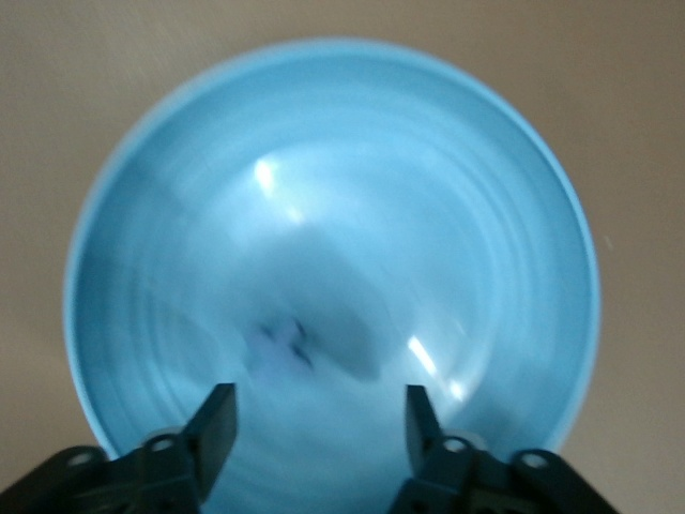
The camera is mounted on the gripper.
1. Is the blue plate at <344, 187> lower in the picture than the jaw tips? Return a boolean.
False
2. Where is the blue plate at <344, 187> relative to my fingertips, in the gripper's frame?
Right by 1.0cm, then up by 9.2cm, then forward by 1.4cm
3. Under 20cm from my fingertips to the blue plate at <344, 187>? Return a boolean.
True
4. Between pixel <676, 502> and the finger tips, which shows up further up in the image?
The finger tips
